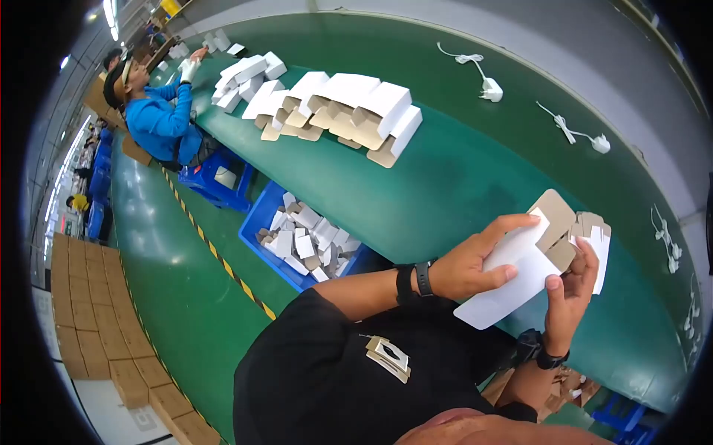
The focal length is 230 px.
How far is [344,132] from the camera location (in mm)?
442

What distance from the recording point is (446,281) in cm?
26.2

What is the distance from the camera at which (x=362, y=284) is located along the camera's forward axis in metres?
0.319

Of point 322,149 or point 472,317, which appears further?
point 322,149

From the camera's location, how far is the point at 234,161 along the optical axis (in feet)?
4.130

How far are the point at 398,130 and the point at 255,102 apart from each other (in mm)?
434

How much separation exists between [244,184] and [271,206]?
408 mm

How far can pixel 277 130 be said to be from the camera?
530mm

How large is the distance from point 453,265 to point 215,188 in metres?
1.396

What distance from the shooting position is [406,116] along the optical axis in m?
0.435

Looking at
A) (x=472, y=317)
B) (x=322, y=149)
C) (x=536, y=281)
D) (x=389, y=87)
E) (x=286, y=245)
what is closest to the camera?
(x=536, y=281)

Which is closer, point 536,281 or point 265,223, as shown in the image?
point 536,281

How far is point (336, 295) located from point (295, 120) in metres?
0.410

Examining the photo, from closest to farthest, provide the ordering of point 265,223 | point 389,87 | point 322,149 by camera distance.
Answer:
1. point 389,87
2. point 322,149
3. point 265,223

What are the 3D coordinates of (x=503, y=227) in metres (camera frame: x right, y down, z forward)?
(0.137, 0.005, 0.222)

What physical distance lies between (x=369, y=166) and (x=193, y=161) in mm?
1082

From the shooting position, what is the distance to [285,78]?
0.587 meters

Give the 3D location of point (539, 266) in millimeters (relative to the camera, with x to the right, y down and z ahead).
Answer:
(180, 48, 204)

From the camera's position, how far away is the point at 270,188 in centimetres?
98.1

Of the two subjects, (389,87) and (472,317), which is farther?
(389,87)

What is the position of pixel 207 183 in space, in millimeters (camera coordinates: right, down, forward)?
(-992, -230, 1047)

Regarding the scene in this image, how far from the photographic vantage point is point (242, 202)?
1.303 meters

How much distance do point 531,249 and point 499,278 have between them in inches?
1.87
